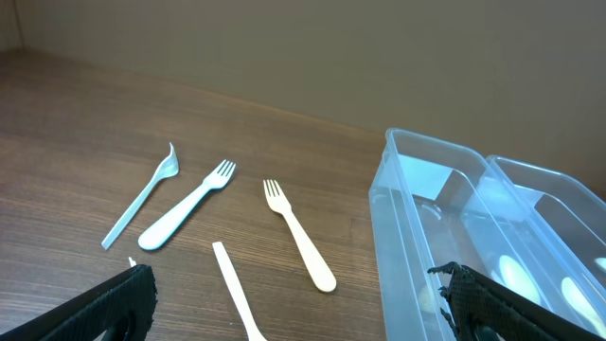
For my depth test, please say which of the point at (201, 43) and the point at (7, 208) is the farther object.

the point at (201, 43)

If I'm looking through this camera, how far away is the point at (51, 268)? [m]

~0.248 m

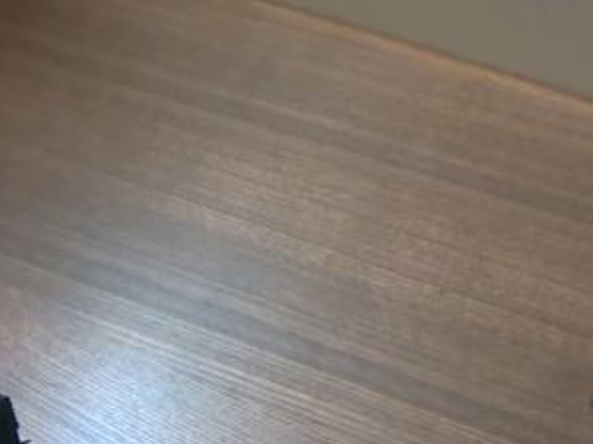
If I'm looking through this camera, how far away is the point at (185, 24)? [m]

~0.506 m

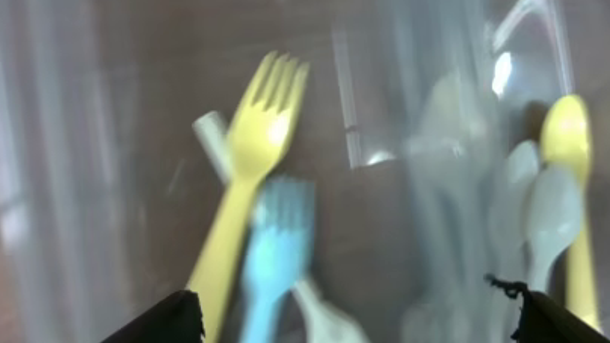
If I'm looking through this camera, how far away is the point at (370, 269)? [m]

~0.256 m

